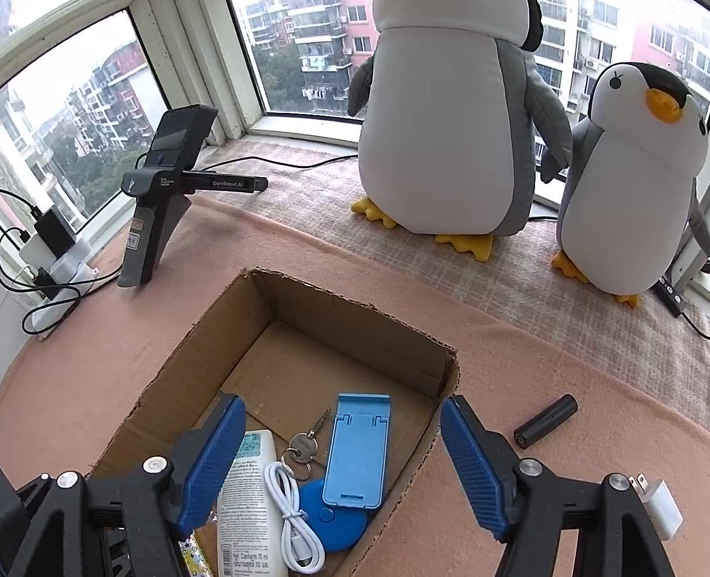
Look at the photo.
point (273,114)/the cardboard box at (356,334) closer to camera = cardboard box at (356,334)
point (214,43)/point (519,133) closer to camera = point (519,133)
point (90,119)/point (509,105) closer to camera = point (509,105)
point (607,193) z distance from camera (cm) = 18
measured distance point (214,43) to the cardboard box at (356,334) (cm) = 49
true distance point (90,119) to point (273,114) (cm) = 32
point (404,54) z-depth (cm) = 19
